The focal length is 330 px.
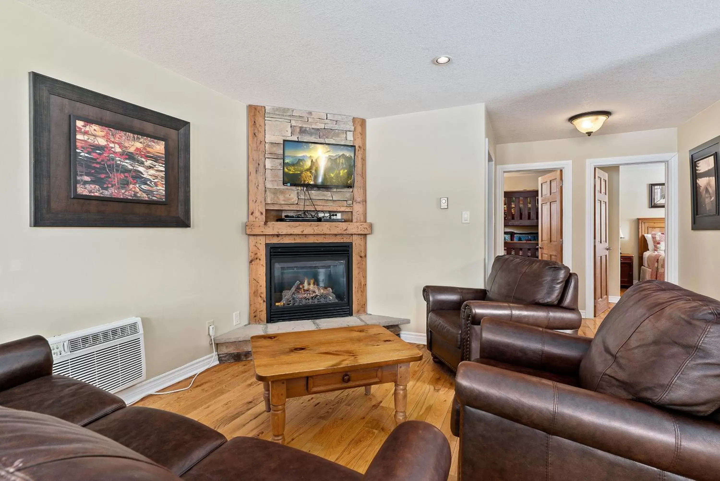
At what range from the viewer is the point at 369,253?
3688 mm

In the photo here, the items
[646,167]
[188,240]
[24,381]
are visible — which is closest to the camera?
[24,381]

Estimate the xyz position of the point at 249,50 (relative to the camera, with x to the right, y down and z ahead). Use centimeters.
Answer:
(-75, -129, 228)

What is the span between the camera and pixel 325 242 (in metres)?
3.52

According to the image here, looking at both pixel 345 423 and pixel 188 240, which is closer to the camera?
pixel 345 423

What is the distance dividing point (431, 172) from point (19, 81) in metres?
3.05

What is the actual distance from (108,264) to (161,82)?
139 centimetres

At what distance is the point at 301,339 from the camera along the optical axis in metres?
2.08

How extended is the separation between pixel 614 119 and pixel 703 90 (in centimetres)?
76

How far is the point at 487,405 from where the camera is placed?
1137 millimetres

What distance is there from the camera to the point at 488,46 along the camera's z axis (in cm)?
221

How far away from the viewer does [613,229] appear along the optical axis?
508cm

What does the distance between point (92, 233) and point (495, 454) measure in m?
2.49

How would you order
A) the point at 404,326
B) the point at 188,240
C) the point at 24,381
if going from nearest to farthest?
the point at 24,381 < the point at 188,240 < the point at 404,326

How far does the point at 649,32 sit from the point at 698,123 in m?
2.26

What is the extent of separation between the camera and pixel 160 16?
75.5 inches

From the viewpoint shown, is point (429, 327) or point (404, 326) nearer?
point (429, 327)

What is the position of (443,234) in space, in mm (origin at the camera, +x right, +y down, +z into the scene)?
(852, -60, 3402)

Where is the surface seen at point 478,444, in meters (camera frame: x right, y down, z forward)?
(0.42, 0.72, 1.18)

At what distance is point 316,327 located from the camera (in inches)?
127

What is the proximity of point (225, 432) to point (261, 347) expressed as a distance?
51 centimetres

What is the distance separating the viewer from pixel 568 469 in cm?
105

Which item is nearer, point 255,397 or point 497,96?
point 255,397
